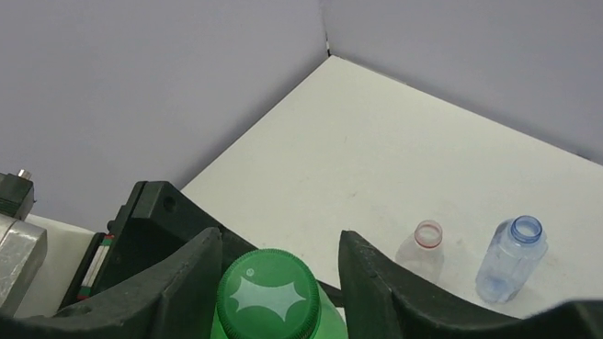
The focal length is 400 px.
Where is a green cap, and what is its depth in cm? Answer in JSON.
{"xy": [268, 290], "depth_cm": 11.9}
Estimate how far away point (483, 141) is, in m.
0.72
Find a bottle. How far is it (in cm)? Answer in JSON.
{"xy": [517, 244], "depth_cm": 44.7}
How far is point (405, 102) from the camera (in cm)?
81.8
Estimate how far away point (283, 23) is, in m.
0.80
